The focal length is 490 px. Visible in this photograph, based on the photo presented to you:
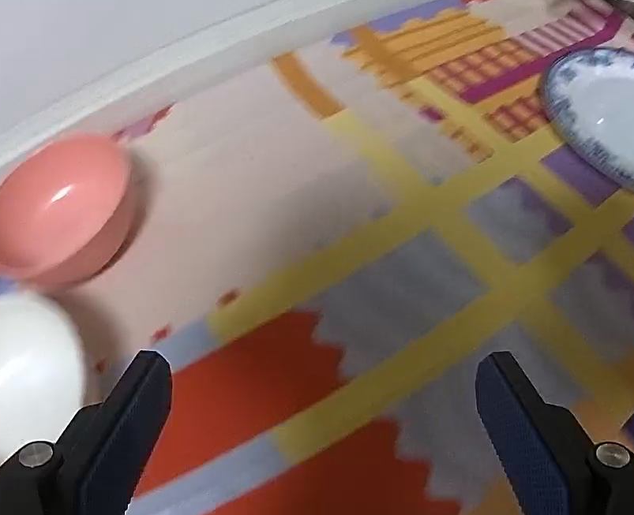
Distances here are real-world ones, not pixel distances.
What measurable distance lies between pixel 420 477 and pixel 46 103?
376mm

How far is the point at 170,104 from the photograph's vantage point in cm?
38.5

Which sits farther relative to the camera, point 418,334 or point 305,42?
point 305,42

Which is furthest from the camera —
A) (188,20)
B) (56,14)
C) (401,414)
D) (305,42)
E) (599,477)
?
(305,42)

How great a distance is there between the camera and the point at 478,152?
33.5cm

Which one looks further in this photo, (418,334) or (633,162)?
(633,162)

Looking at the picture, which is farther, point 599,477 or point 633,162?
point 633,162

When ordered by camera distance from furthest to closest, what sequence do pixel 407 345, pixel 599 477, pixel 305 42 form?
1. pixel 305 42
2. pixel 407 345
3. pixel 599 477

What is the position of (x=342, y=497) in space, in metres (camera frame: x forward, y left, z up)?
(0.216, -0.012, -0.117)

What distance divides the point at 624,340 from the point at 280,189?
0.244m

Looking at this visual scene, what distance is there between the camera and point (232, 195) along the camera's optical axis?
13.16 inches

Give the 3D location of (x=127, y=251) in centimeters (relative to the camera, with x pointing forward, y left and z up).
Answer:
(31.6, 13.0, 0.3)

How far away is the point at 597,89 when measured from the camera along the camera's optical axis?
1.186 feet

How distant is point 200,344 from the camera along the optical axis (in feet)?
0.893

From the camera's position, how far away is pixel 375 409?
240 millimetres

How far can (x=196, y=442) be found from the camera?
239mm

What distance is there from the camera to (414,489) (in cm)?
21.4

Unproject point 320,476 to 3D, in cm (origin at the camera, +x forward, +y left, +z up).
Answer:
(22.3, -0.2, -10.9)

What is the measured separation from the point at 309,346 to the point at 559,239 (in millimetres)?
172

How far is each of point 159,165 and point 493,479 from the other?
0.312 metres

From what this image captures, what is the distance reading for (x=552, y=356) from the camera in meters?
0.243

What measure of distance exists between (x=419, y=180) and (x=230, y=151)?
0.144 meters

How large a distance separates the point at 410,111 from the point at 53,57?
11.34 inches
